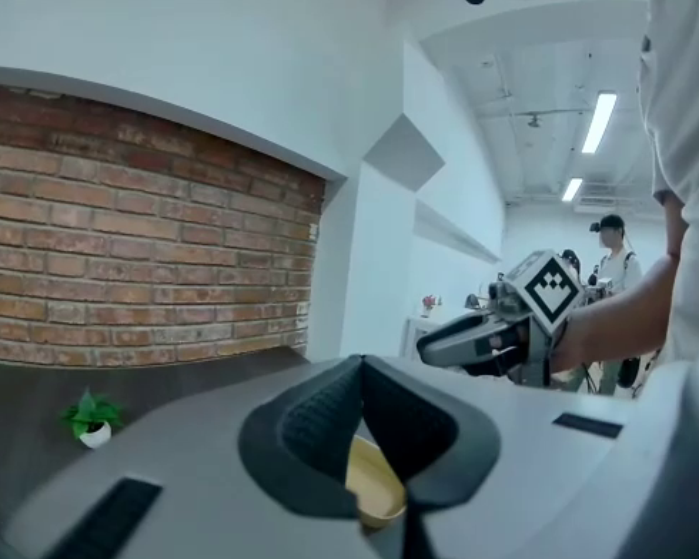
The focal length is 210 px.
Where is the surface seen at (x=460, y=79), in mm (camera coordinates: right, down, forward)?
(1135, -2010, 1474)

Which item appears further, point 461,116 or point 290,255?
point 461,116

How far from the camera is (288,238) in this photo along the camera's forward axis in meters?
0.75

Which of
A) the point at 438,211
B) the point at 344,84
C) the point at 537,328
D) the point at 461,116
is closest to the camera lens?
the point at 537,328

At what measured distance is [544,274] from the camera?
177mm

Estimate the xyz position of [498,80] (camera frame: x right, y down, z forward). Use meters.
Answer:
(1.514, -1.954, 1.333)

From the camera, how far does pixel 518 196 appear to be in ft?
12.38

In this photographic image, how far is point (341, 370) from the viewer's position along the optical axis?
10.2cm

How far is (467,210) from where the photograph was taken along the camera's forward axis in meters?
1.77

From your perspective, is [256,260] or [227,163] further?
[256,260]

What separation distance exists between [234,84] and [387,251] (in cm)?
75.5

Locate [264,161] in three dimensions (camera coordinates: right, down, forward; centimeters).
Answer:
(-28.6, -38.4, 62.2)

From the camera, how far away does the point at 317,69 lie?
20.62 inches

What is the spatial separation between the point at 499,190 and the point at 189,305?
473.1 centimetres

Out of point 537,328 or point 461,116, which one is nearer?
point 537,328

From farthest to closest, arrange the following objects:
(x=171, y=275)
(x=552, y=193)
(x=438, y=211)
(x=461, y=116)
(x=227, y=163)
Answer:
(x=552, y=193)
(x=461, y=116)
(x=438, y=211)
(x=227, y=163)
(x=171, y=275)

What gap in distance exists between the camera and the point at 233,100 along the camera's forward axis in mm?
392

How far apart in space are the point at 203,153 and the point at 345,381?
27.36 inches

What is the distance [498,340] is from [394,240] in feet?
2.34

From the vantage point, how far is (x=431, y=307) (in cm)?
151.0

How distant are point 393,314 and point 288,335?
44.7 cm

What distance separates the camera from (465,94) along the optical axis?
1662mm

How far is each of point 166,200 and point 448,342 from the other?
694 millimetres
